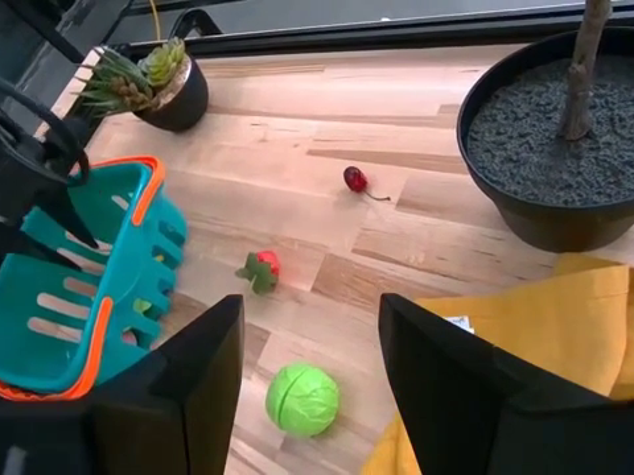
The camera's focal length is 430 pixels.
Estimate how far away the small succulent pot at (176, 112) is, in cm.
53.8
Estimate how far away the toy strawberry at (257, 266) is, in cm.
37.6
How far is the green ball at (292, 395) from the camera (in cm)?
29.3
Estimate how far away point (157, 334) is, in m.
0.418
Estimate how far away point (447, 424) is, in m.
0.072
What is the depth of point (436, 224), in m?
0.346
